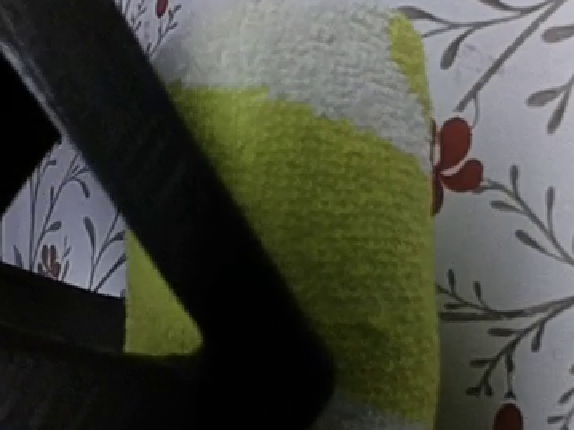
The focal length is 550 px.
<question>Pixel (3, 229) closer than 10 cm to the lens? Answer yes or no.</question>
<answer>no</answer>
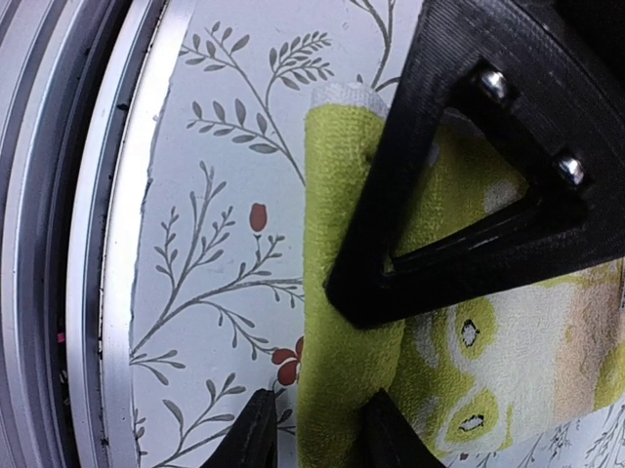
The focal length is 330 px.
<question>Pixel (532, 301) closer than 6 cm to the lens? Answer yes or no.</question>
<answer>no</answer>
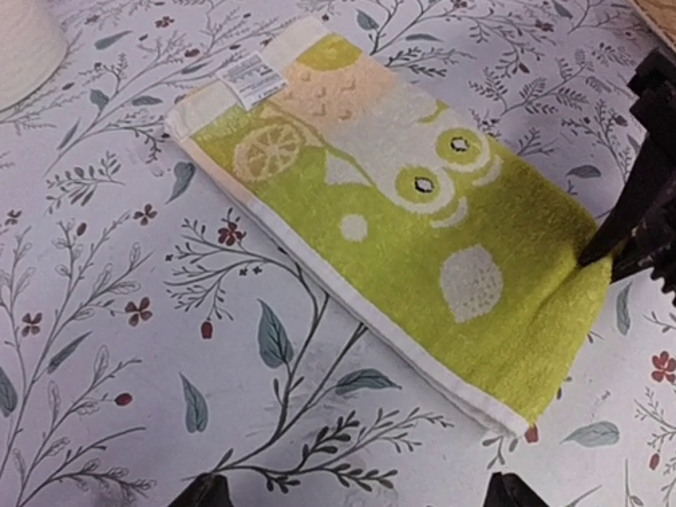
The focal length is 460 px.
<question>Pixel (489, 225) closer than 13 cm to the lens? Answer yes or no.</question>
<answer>no</answer>
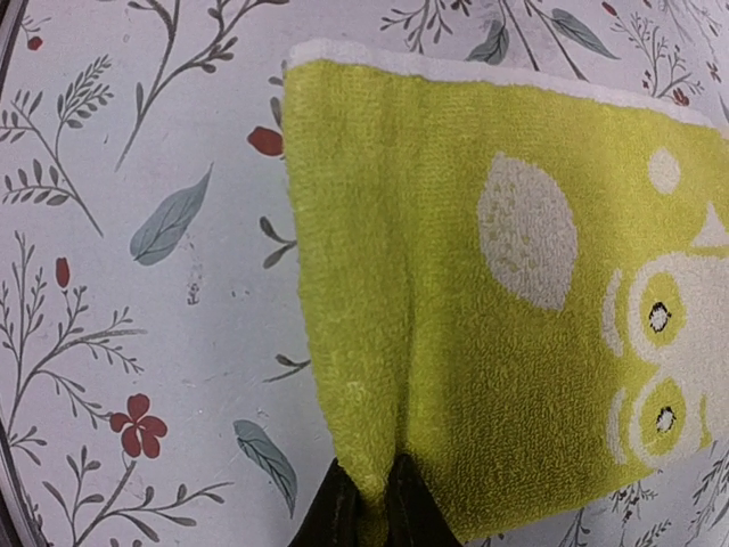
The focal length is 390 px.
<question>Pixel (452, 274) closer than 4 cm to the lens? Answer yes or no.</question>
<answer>no</answer>
